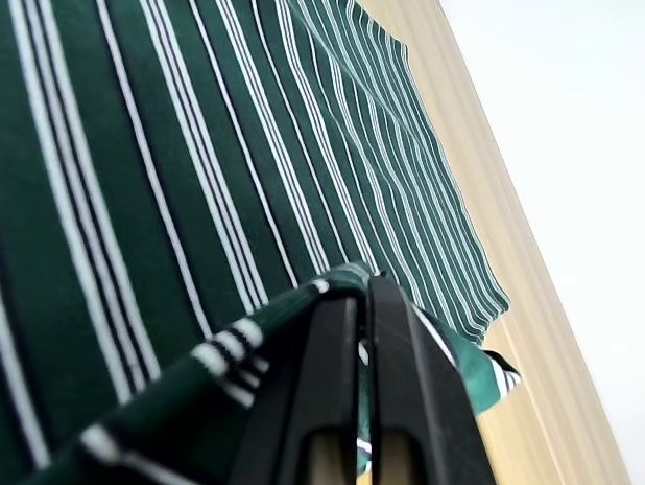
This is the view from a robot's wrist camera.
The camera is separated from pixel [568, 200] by 0.59 m.
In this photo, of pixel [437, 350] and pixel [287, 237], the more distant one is pixel [287, 237].
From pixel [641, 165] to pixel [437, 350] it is 0.71 m.
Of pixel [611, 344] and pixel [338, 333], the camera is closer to pixel [338, 333].
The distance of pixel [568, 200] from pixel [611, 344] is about 0.28 m.
